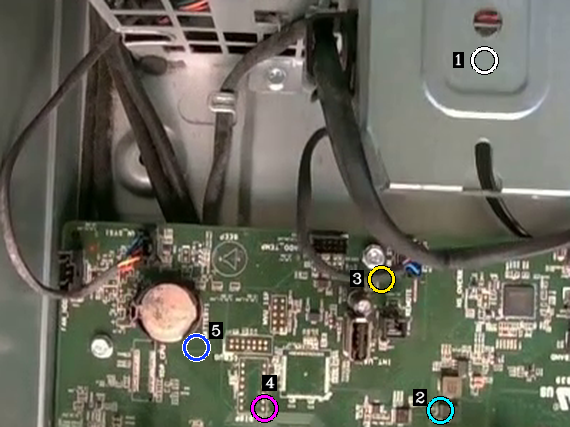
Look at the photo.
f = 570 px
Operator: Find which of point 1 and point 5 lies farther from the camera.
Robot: I'd go with point 5.
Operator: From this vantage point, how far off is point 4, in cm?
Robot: 20 centimeters, roughly.
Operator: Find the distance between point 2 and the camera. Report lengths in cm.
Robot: Approximately 20 centimeters.
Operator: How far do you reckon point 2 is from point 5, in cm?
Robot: ~9 centimeters
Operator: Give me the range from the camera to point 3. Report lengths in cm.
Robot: Point 3 sits about 20 centimeters away.
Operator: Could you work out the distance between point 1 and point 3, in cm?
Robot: Just about 10 centimeters.
